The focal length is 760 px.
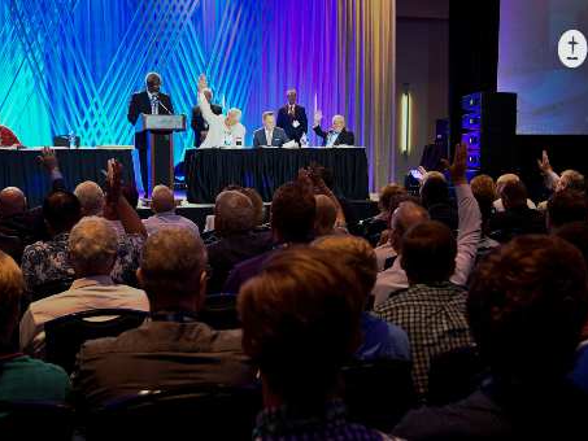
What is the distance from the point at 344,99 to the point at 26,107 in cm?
462

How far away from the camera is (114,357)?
180 centimetres

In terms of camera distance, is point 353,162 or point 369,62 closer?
point 353,162

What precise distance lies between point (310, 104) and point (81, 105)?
340cm

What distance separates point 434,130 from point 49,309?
11.9m

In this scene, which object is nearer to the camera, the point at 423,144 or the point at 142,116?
the point at 142,116

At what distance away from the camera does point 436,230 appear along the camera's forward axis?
2409 mm

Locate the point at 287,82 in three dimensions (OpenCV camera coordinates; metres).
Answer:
(-0.10, -2.12, 11.72)

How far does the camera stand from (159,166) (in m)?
8.49

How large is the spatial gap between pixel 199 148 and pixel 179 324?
719 cm

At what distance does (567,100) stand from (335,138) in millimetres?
3468

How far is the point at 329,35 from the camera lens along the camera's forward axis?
11.6 metres

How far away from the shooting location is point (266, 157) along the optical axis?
30.0 ft

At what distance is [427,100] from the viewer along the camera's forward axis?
44.8ft

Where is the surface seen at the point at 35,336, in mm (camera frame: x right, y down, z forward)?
(-848, 381, 2526)

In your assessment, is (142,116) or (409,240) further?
(142,116)

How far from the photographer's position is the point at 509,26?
10.5 meters

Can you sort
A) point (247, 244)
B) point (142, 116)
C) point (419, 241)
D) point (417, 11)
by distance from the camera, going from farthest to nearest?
point (417, 11), point (142, 116), point (247, 244), point (419, 241)

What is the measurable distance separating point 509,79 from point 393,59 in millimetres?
1936

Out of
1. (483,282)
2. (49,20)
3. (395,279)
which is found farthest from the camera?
(49,20)

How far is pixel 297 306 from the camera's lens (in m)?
1.08

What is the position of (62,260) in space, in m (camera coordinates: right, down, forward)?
(-1.00, 0.17, 3.31)

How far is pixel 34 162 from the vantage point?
26.5 ft
